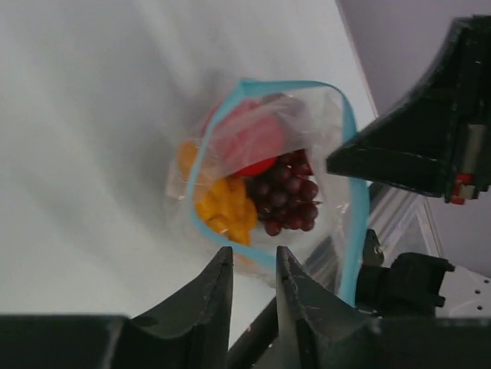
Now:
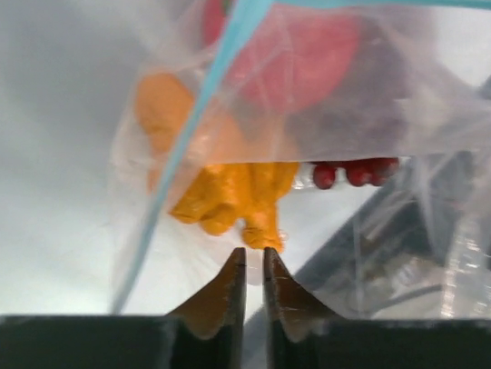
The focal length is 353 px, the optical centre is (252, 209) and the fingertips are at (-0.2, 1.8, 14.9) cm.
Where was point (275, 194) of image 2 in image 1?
[247, 225]
